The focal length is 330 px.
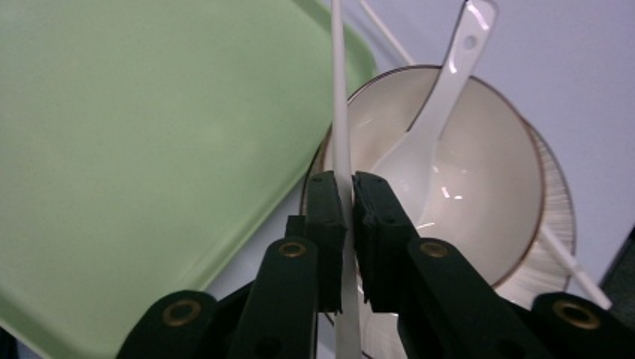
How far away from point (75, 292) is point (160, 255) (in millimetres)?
50

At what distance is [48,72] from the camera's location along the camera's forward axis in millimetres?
197

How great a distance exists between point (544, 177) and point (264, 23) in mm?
192

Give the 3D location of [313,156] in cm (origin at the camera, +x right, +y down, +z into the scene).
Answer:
(-0.2, -1.6, 21.1)

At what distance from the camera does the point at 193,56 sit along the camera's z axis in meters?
0.211

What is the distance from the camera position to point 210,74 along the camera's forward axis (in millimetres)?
211

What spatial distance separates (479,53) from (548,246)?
0.145 meters

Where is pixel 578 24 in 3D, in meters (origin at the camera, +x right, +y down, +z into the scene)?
(0.213, -0.127, 0.262)

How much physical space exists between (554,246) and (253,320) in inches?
9.26

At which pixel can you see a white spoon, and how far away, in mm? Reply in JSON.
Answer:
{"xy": [438, 112], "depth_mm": 167}

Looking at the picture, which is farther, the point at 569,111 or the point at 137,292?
the point at 569,111

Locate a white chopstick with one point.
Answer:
(342, 112)

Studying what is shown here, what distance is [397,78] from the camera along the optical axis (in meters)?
0.159

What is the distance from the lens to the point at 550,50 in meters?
0.256

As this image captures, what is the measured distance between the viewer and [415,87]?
6.53 inches

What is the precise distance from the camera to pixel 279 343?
1.91 inches

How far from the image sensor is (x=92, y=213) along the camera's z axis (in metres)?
0.192

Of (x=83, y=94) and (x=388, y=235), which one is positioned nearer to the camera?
(x=388, y=235)

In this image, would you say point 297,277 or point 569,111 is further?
point 569,111
